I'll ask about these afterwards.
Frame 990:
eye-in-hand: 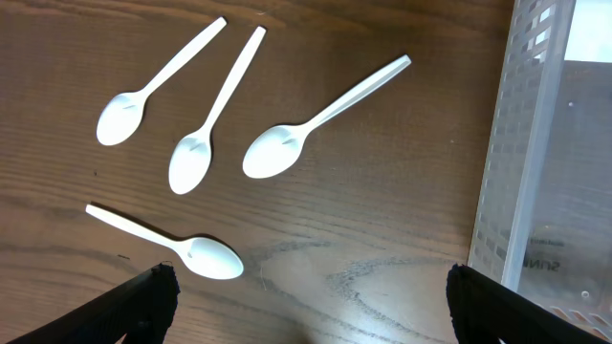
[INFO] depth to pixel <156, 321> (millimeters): 88
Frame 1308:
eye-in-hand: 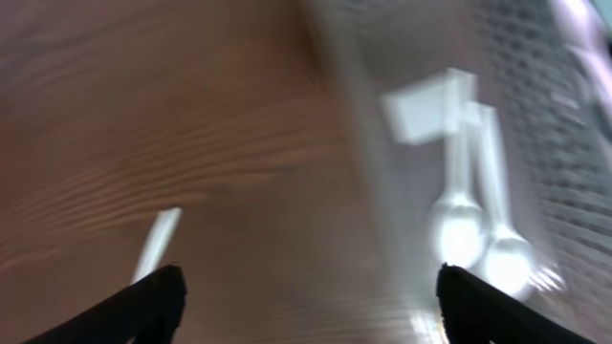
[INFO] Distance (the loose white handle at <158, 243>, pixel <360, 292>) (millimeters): 225
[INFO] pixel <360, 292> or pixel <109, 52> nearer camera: pixel <360, 292>
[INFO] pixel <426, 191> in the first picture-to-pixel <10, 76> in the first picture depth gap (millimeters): 50
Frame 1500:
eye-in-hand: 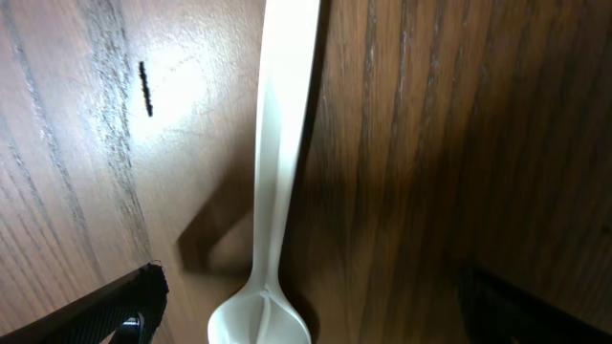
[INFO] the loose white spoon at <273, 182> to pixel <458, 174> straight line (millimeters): 50
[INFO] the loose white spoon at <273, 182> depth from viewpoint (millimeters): 87
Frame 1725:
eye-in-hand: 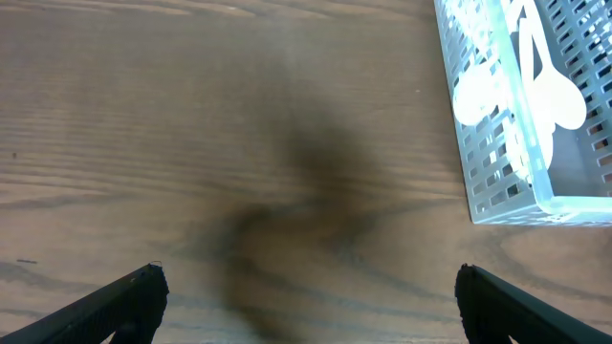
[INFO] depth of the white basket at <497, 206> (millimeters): 201
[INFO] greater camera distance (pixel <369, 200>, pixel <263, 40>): pixel <263, 40>
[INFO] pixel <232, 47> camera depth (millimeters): 283
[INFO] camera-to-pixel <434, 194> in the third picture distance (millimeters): 86
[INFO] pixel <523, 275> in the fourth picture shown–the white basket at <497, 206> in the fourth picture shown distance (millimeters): 62
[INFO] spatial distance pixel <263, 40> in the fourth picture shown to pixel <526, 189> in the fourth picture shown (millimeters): 240
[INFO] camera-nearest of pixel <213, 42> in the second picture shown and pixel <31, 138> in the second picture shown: pixel <213, 42> in the second picture shown
